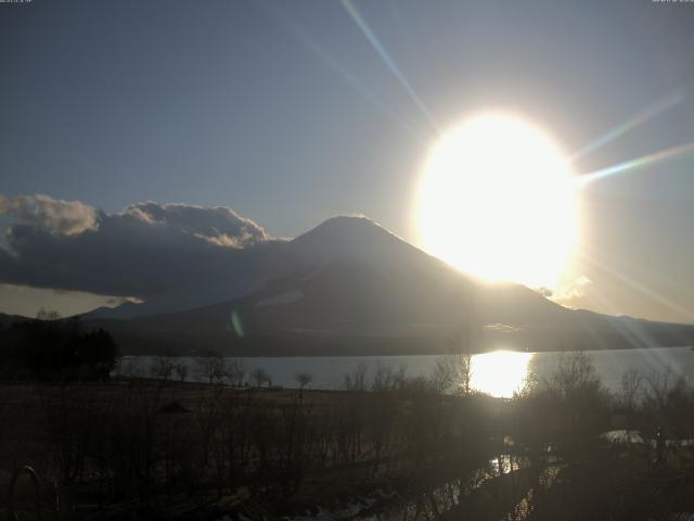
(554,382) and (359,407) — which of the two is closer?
(359,407)

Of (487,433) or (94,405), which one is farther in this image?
(487,433)

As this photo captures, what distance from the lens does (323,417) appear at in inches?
1058

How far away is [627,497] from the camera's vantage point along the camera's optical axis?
10.8m

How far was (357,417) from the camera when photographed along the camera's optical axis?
1053 inches

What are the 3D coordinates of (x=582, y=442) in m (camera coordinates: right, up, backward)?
(7.65, -5.89, -21.06)

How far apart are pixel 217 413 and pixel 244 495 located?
2.76 metres

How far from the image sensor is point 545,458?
46.9 feet

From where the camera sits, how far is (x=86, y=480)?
20438 millimetres

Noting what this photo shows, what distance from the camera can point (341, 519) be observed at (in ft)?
63.0

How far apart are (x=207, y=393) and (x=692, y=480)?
41423 mm

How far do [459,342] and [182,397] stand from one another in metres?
27.6

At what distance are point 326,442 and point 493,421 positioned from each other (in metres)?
9.22

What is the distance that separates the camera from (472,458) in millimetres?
23438

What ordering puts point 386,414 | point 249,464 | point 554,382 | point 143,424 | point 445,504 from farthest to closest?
point 554,382, point 386,414, point 249,464, point 143,424, point 445,504

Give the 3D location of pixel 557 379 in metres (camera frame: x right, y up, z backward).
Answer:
(11.54, -6.49, -35.50)

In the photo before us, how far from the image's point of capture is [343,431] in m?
25.4

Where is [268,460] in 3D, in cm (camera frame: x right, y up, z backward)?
(-257, -655, -2123)

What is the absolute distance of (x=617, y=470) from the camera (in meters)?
12.2

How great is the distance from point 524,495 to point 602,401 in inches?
997

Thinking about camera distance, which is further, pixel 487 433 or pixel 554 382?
pixel 554 382

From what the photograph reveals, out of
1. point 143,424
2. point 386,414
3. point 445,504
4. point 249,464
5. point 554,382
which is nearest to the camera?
point 445,504

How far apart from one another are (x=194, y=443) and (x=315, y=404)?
2202 cm
